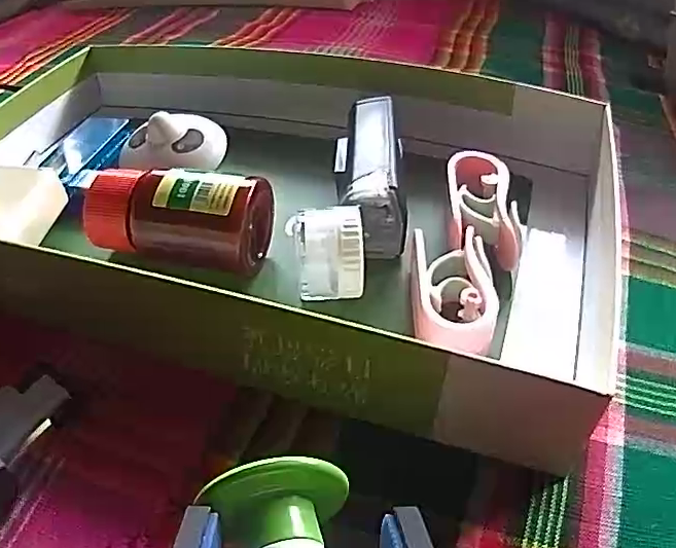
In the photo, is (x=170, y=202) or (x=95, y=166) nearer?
(x=170, y=202)

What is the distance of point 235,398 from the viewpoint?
0.167m

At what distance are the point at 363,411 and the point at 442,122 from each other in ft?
0.473

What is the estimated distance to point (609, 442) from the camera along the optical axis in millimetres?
158

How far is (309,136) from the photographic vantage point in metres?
0.272

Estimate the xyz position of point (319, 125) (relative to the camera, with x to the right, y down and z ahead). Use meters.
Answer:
(-0.008, -0.065, 0.274)

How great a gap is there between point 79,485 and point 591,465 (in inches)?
5.27

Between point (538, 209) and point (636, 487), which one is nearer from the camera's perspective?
point (636, 487)

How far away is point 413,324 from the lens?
0.187 m

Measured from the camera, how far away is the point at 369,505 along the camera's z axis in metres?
0.144

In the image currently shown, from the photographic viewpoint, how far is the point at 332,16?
1.379 ft

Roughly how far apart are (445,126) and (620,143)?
102 mm

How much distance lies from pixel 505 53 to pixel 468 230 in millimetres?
230

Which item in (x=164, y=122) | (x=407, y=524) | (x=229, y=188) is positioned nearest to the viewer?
(x=407, y=524)

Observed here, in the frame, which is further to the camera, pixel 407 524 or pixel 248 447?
pixel 248 447

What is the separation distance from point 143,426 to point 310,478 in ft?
0.208

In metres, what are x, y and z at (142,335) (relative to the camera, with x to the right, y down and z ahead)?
(-0.054, 0.016, 0.169)

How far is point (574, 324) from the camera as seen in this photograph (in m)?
0.188

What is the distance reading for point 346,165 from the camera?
0.217 m

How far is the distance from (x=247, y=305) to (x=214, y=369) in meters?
0.031

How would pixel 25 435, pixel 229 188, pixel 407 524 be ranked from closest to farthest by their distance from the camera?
1. pixel 407 524
2. pixel 25 435
3. pixel 229 188

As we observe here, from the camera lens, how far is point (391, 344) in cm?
14.0

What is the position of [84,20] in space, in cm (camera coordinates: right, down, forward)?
(-19.7, -21.1, 45.3)
